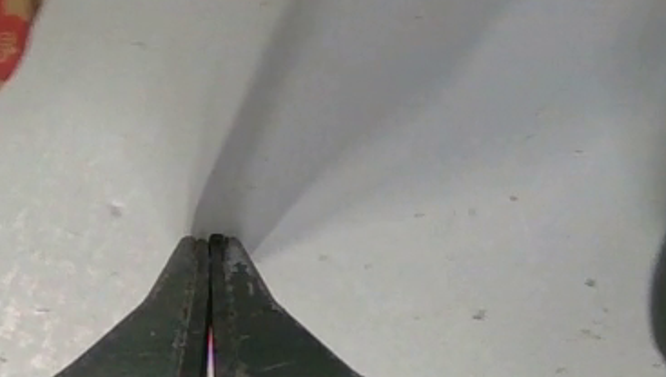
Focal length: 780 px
<question>is the camera less than 16 centimeters away from the spot at pixel (180,330)
A. No B. Yes</question>
<answer>B</answer>
<question>Can you estimate how far the spot at pixel (118,151) is from the spot at pixel (0,258)?
A. 3.5 centimeters B. 2.0 centimeters C. 6.1 centimeters</question>
<answer>A</answer>
<question>Camera-to-spot at pixel (430,120) range?
A. 13.6 centimeters B. 7.6 centimeters</question>
<answer>A</answer>
